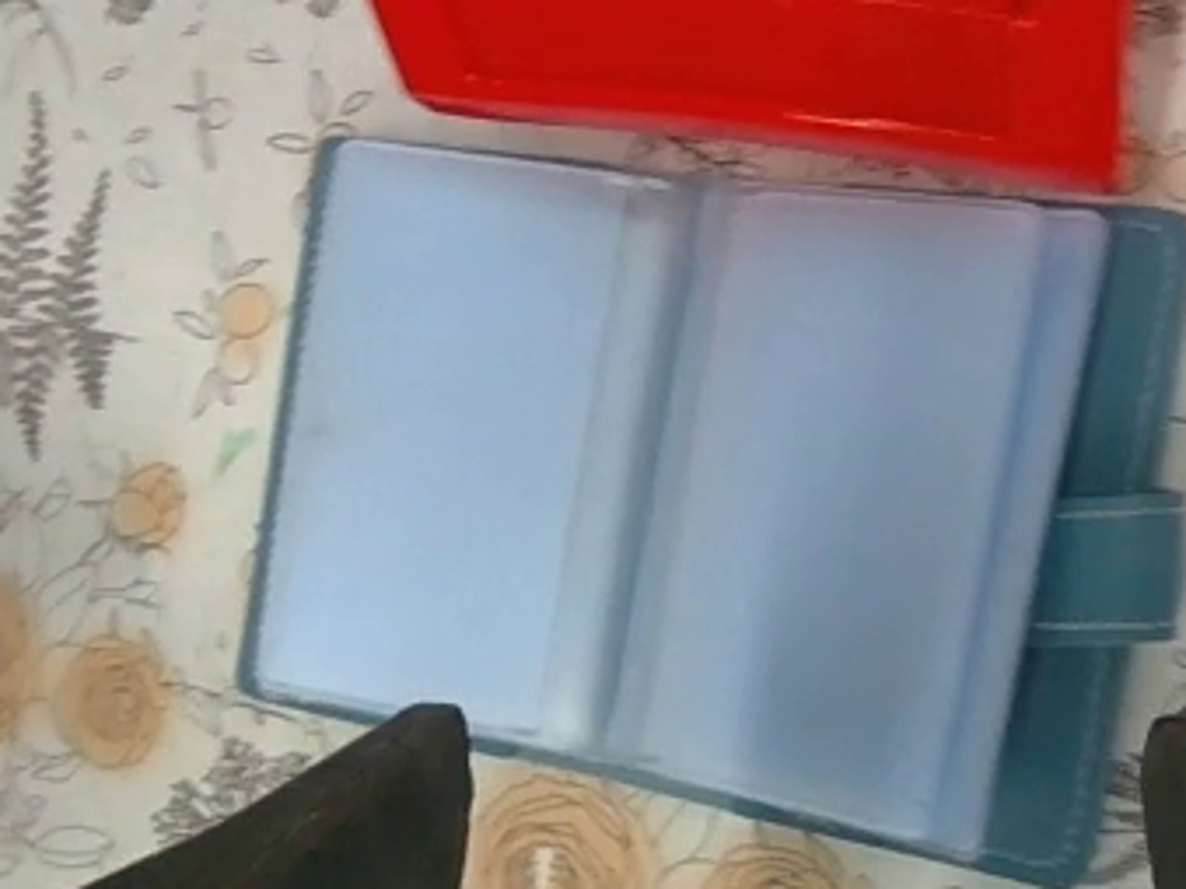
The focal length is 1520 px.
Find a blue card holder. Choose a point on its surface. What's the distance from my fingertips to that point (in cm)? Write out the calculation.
Where the fingertips would meet: at (804, 746), depth ≈ 14.9 cm
Blue card holder: at (708, 505), depth ≈ 24.1 cm
Forward = object depth − fingertip depth = 24.1 − 14.9 = 9.2 cm
Right of the fingertips ≈ -1.6 cm
Down from the fingertips ≈ -2.7 cm
Total distance = √(forward² + right² + down²) = √(9.2² + (-1.6)² + (-2.7)²) = 9.7 cm
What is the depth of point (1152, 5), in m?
0.23
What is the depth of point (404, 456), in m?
0.27
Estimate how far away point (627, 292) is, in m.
0.25
